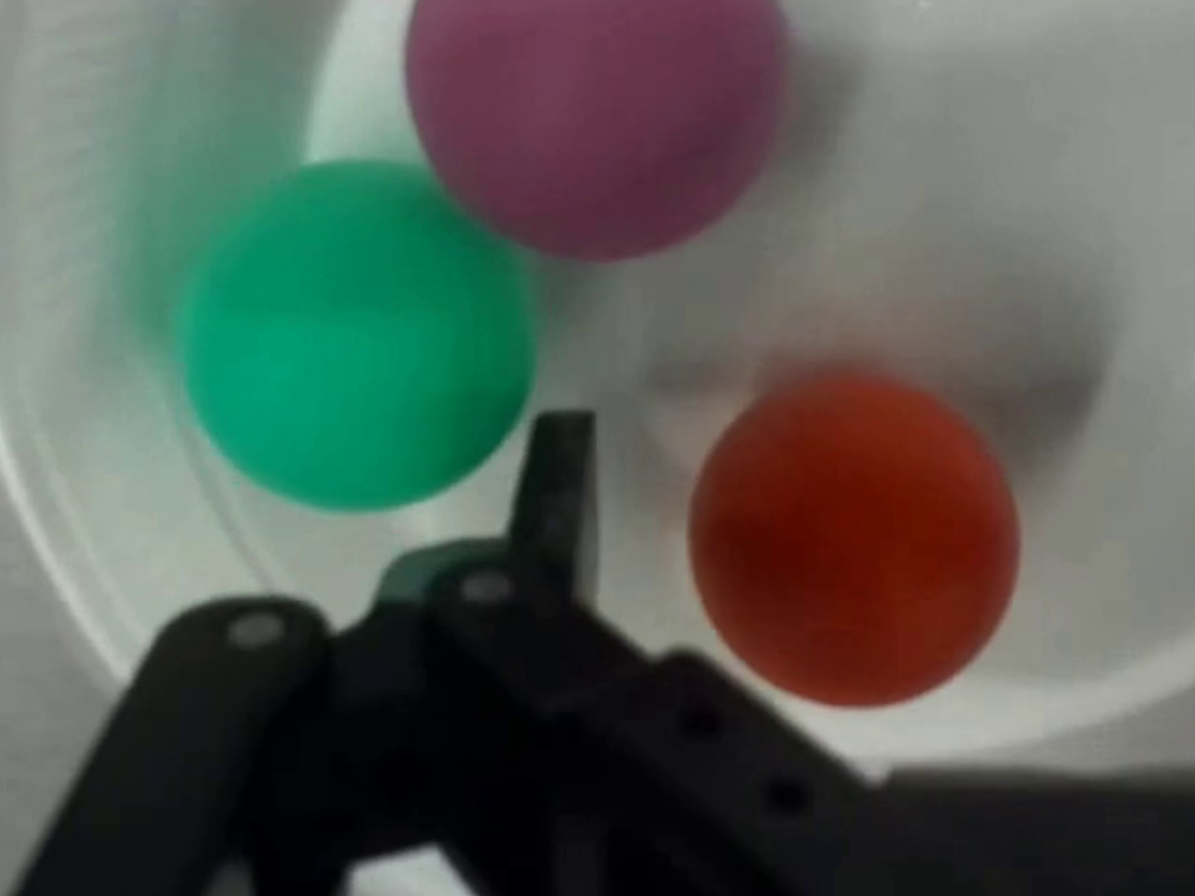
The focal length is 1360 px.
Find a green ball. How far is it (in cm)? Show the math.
Pixel: (359, 333)
Edges: (220, 229), (491, 452)
Size in the image = sqrt((491 - 220)**2 + (452 - 229)**2) = 351 px
Real size ~ 3.9 cm
Distance from the camera = focal length * real size / size in the image = 1360 * 3.9 / 351 = 15.1 cm
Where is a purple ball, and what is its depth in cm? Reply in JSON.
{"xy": [597, 64], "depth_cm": 13.8}
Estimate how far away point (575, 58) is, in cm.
13.8
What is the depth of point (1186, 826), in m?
0.092
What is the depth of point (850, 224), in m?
0.178
